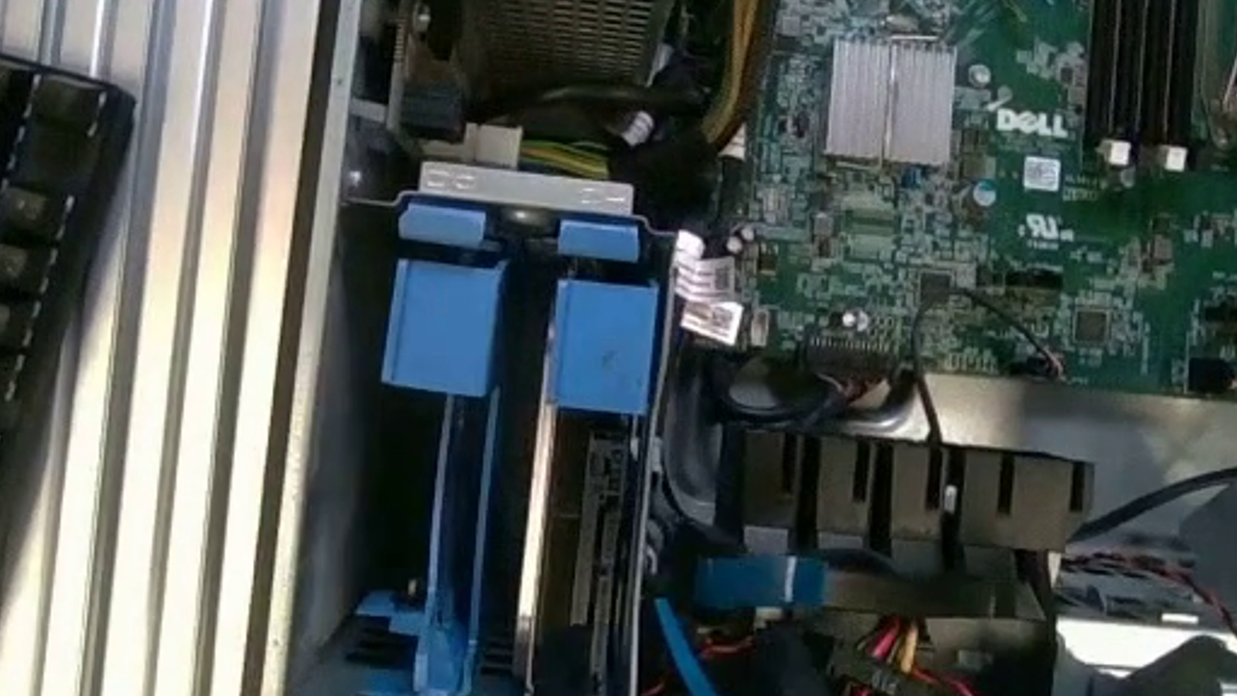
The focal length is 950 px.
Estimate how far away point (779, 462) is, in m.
0.259
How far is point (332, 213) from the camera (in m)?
0.181
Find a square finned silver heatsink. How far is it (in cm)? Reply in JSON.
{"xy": [895, 85], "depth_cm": 33.0}
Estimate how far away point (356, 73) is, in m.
0.186
